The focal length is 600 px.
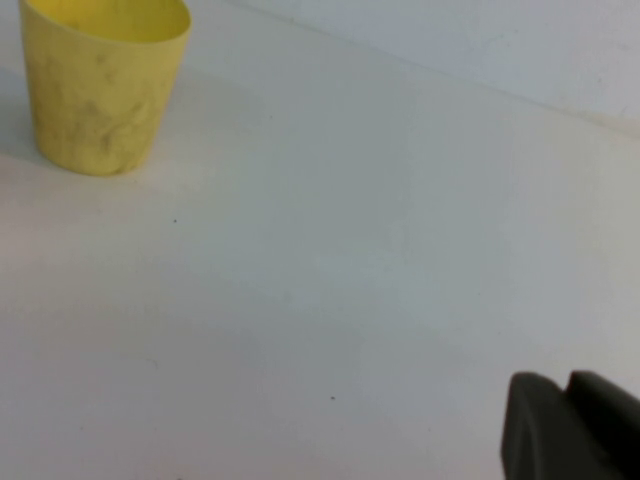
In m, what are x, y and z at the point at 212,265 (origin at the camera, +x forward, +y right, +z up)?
(0.304, -0.053, -0.006)

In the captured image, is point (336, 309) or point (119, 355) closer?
point (119, 355)

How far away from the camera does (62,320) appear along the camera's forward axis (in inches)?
10.04

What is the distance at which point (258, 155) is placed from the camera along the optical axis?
1.242 ft

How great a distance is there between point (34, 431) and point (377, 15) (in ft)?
1.426

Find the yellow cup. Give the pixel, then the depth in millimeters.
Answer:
[101, 81], 269 millimeters

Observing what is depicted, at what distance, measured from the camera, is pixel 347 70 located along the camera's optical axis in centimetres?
49.9

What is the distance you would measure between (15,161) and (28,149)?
12 mm

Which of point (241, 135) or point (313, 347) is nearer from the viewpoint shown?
point (313, 347)

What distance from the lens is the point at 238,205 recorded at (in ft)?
1.117

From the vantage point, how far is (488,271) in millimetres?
376

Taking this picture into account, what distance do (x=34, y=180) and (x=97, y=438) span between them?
14.1cm

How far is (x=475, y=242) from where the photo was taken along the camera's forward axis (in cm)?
39.4

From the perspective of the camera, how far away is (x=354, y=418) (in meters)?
0.270

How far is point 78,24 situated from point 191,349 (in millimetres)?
180

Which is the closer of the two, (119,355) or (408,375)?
(119,355)

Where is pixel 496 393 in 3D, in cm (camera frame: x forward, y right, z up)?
(30.9, 9.0, -7.1)

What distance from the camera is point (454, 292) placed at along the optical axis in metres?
0.352
